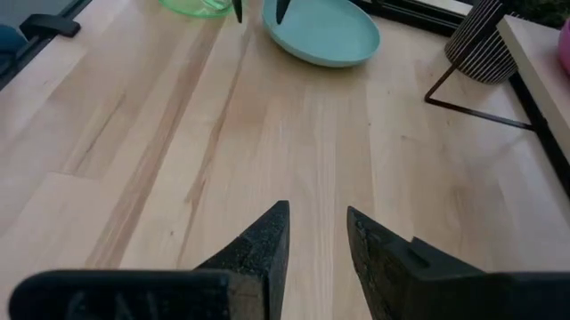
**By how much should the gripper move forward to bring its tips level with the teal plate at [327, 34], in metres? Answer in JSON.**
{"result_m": 0.420}

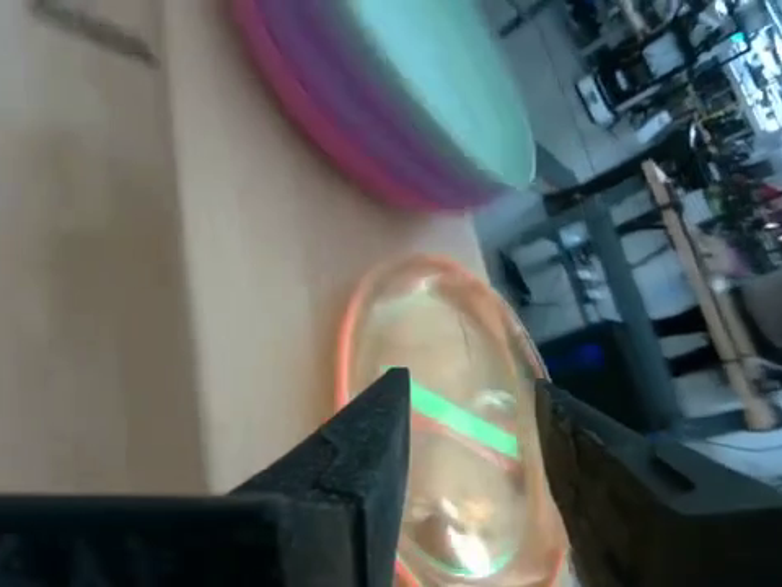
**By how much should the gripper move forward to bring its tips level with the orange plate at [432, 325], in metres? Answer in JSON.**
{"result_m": 0.115}

